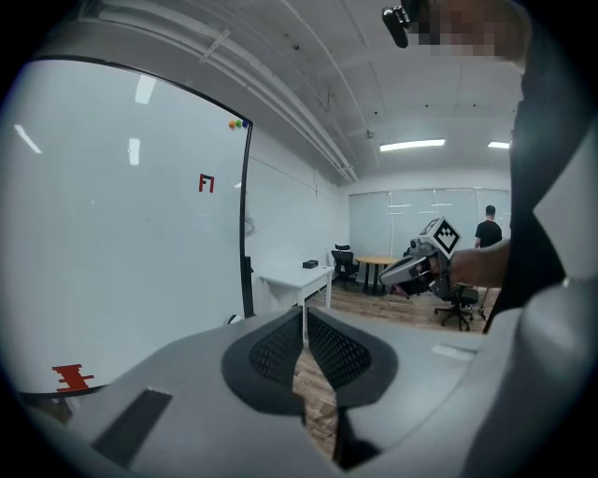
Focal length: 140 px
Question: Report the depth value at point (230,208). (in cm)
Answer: Around 45.9 cm.

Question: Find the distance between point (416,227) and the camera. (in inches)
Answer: I'd estimate 112.5 in.

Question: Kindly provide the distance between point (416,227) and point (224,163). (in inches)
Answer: roughly 153.6 in

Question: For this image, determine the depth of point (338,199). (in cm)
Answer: Estimated at 378.6 cm.

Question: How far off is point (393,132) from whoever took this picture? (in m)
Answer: Maybe 2.187 m.

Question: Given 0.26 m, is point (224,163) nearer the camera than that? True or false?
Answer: False

